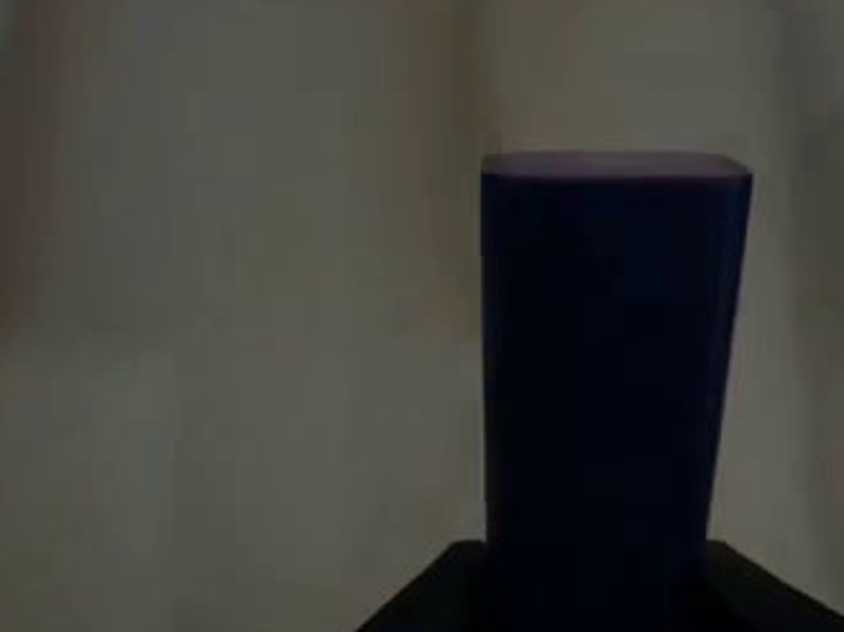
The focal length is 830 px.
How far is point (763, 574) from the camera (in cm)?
9.4
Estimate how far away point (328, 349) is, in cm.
23.2
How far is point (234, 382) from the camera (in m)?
0.221
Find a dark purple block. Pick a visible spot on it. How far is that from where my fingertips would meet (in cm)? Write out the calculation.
Where the fingertips would meet: at (589, 573), depth ≈ 10.9 cm
Dark purple block: at (612, 226), depth ≈ 7.8 cm
Ahead = object depth − fingertip depth = 7.8 − 10.9 = -3.1 cm
Right of the fingertips ≈ -0.1 cm
Down from the fingertips ≈ -3.8 cm
Total distance = √(ahead² + right² + down²) = √((-3.1)² + (-0.1)² + (-3.8)²) = 4.9 cm
